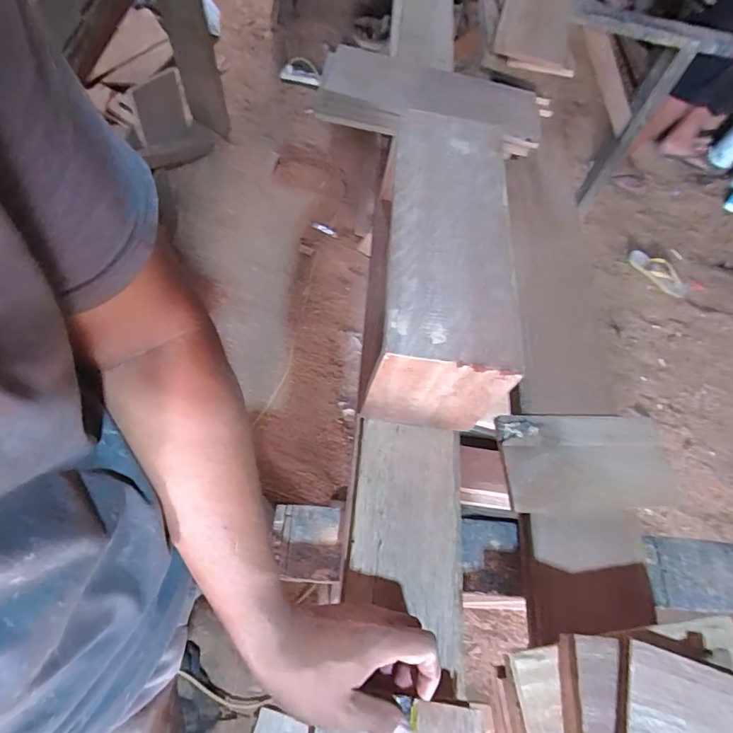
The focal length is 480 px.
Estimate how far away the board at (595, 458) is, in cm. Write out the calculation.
Edge pixels: (502, 461), (668, 463)
Physical size ~ 19.6 cm
Apparent size = sqrt((668 - 502)**2 + (463 - 461)**2) = 166 px
Distance from the camera = focal length * physical size / apparent size = 480 * 19.6 / 166 = 56.7 cm
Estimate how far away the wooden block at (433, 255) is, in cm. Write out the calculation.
Edge pixels: (473, 124), (436, 428)
Physical size ~ 34.8 cm
Apparent size = sqrt((473 - 436)**2 + (428 - 124)**2) = 306 px
Distance from the camera = focal length * physical size / apparent size = 480 * 34.8 / 306 = 54.6 cm
